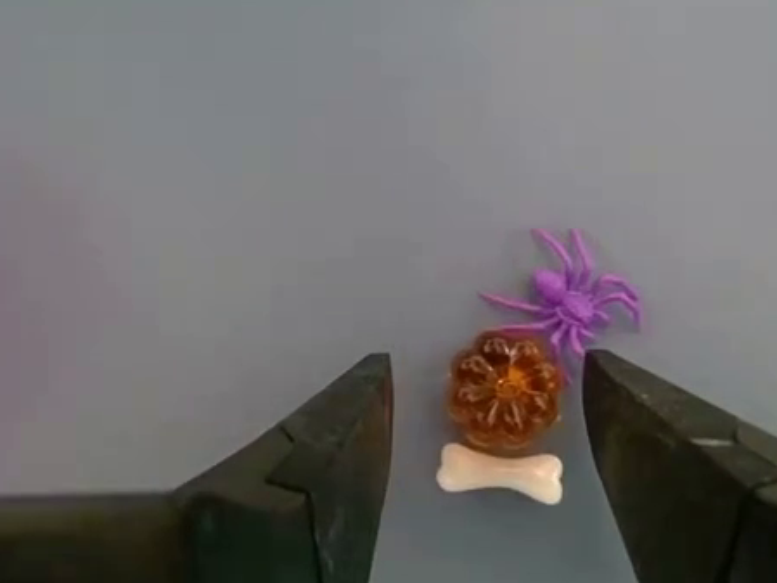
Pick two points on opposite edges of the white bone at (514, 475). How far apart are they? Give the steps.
Physical size ≈ 2.3 cm
Edges: (441, 466), (559, 481)
Size in the image = sqrt((559 - 441)^2 + (481 - 466)^2) = 119 px
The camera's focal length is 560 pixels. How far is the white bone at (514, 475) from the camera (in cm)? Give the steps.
Depth = focal length * physical size / size in the image = 560 * 2.3 / 119 = 10.8 cm
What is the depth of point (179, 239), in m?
0.12
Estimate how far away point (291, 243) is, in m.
0.12
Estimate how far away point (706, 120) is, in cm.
12.7
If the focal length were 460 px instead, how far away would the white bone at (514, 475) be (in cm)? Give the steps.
Depth = focal length * physical size / size in the image = 460 * 2.3 / 119 = 8.9 cm
